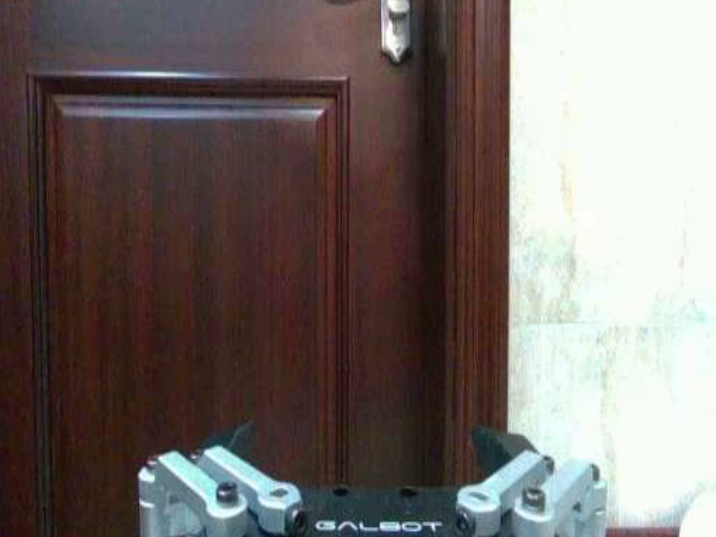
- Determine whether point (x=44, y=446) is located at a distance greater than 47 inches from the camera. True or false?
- False.
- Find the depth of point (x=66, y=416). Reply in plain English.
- Looks like 24.7 inches.
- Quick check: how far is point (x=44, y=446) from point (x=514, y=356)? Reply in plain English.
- 26.0 inches or so.
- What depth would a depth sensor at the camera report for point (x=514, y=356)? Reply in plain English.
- 23.4 inches, roughly.
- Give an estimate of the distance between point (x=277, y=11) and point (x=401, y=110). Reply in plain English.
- Close to 8.2 inches.
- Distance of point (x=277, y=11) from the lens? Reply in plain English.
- Its depth is about 26.0 inches.
